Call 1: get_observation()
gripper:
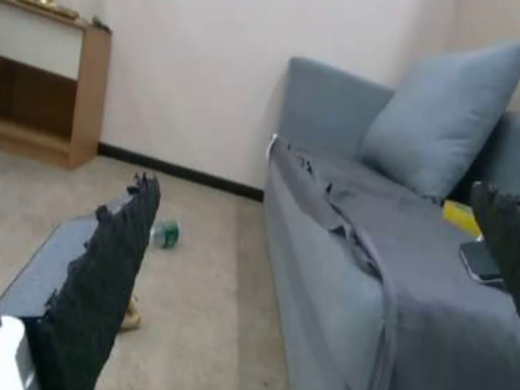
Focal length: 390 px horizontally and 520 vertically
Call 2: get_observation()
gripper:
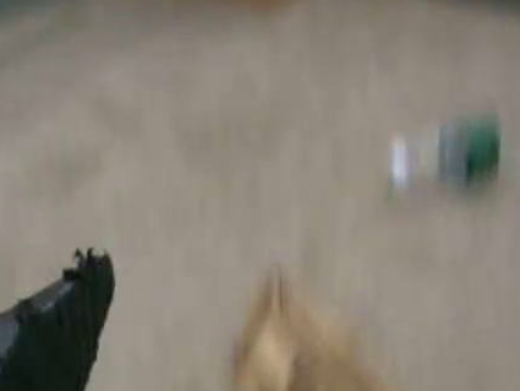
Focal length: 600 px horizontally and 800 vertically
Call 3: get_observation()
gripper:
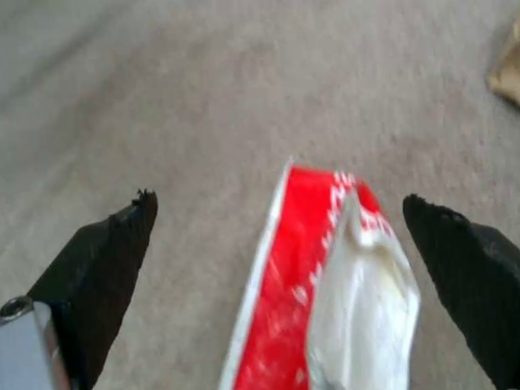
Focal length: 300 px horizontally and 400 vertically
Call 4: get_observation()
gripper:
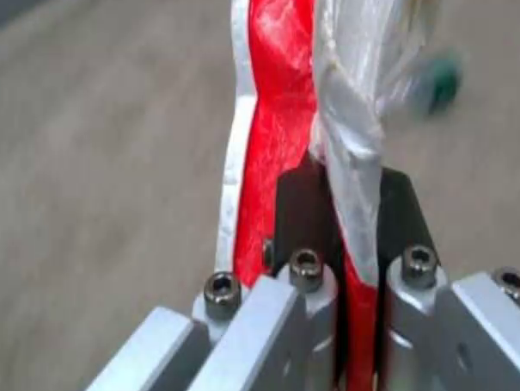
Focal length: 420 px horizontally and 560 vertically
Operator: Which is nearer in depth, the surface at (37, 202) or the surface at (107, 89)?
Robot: The surface at (37, 202).
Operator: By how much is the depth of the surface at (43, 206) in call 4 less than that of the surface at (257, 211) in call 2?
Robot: 0.09 m.
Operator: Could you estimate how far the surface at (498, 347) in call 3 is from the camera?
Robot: About 0.08 m.
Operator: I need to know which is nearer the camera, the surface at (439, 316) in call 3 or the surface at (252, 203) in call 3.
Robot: The surface at (439, 316) in call 3.
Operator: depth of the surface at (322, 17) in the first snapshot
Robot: About 1.88 m.
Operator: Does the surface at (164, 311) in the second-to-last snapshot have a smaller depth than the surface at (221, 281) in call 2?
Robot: Yes.
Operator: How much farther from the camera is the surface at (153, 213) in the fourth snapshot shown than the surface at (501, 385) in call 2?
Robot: 0.08 m.
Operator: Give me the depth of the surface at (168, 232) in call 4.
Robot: About 0.55 m.
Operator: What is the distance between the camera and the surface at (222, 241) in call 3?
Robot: About 0.23 m.
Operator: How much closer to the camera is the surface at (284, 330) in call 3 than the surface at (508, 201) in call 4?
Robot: 0.35 m.
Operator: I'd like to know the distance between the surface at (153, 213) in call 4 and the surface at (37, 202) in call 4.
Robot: About 0.17 m.
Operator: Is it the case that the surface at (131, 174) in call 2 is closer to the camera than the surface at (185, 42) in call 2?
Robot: Yes.
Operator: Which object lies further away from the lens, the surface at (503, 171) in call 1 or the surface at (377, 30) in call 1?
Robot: The surface at (377, 30) in call 1.
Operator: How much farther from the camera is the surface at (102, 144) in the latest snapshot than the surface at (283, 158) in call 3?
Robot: 0.42 m.
